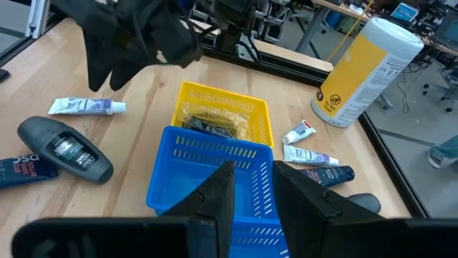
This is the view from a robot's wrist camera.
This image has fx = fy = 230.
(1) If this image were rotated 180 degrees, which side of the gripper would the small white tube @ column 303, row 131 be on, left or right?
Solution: Left
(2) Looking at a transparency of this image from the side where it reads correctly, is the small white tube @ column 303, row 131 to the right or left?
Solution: Right
